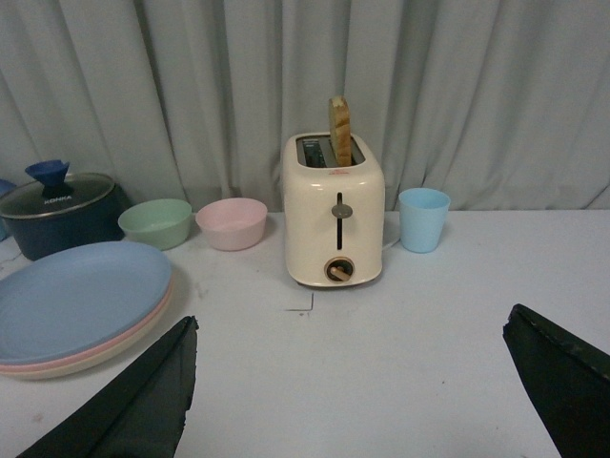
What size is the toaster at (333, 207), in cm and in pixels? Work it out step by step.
Physical span: about 17.8 cm
Endpoints: (333, 155), (333, 286)
Apparent span = 286 - 155 = 131 px
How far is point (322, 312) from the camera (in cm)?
47.8
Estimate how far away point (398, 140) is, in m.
0.635
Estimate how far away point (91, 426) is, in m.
0.064
